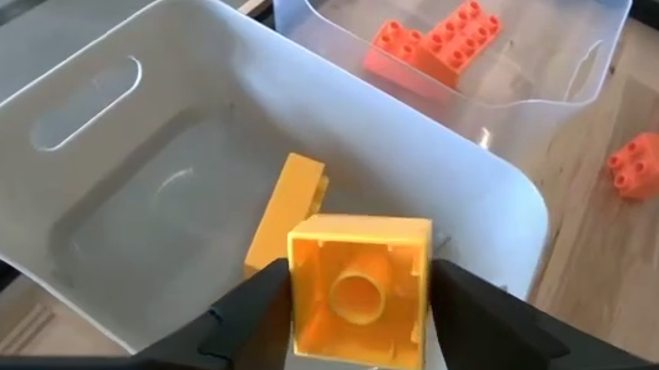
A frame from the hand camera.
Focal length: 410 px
Is the yellow block at pixel (359, 256)'s pixel column index in the image higher than the orange block at pixel (647, 167)'s?

No

For an observer way out past the yellow block at pixel (359, 256) and the orange block at pixel (647, 167), facing the camera, which would be the background object, the yellow block at pixel (359, 256) or the orange block at pixel (647, 167)?

The yellow block

Sliding the yellow block at pixel (359, 256) away from the orange block at pixel (647, 167)? Push it right or left, as the camera sees it?

Left

